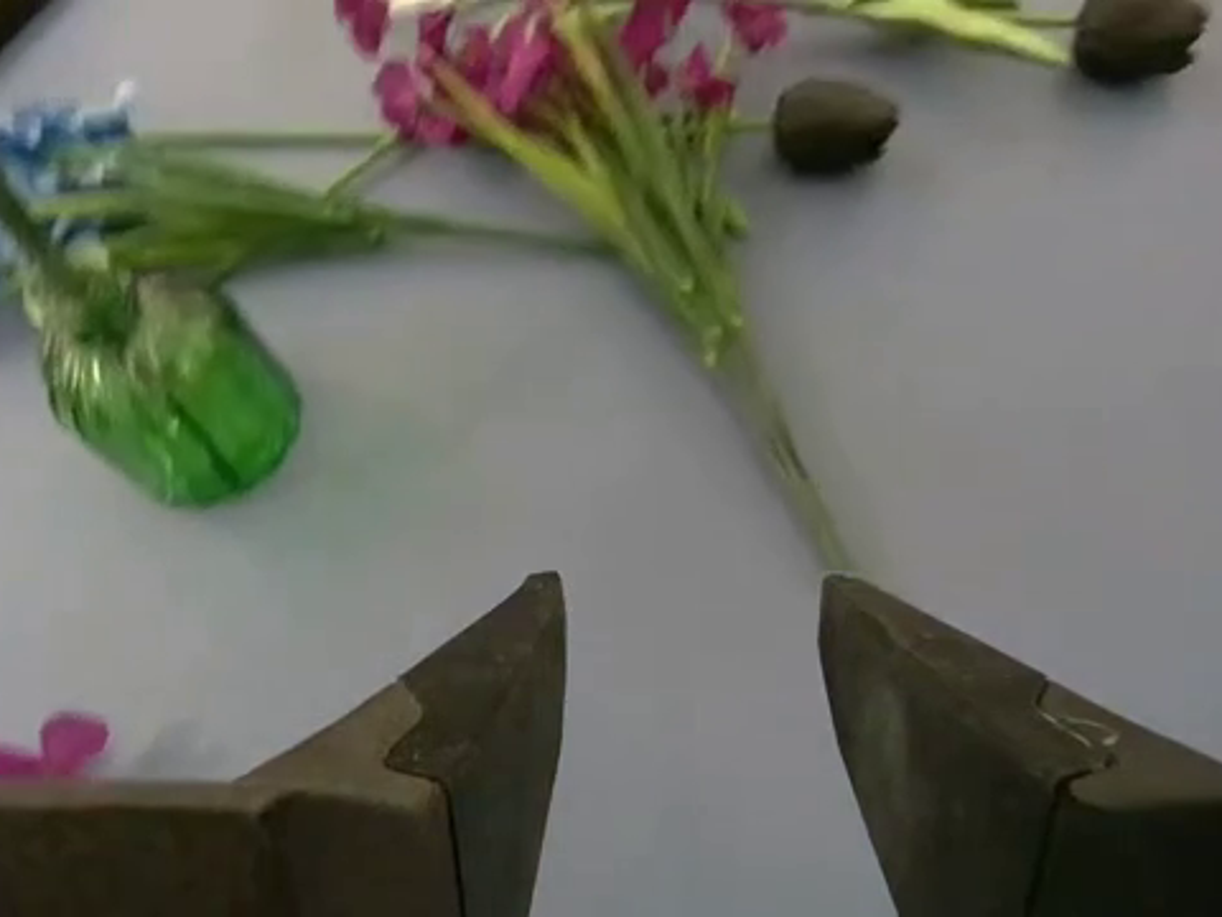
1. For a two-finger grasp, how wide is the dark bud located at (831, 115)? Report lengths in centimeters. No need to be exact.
about 4 centimeters
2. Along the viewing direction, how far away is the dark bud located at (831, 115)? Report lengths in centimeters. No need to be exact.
about 30 centimeters
